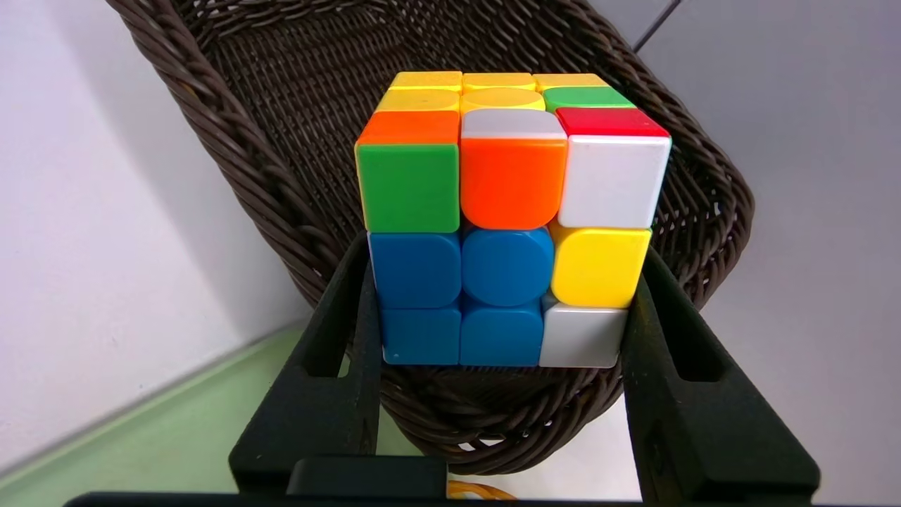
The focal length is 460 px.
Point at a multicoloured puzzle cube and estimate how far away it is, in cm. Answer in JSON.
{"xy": [511, 160], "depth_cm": 8.8}
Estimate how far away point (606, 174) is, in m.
0.090
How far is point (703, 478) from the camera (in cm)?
6.4
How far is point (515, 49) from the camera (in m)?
0.265
